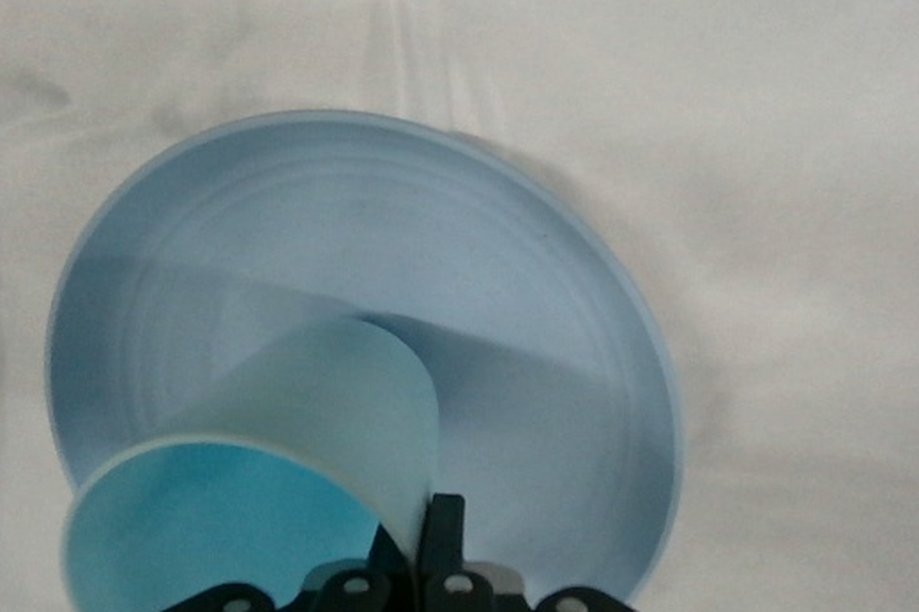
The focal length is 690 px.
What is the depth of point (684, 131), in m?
0.18
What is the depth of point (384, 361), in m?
0.18
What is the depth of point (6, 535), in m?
0.27
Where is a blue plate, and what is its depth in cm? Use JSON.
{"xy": [274, 223], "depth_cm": 20.5}
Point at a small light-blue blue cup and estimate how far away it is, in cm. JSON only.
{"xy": [306, 451], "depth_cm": 12.8}
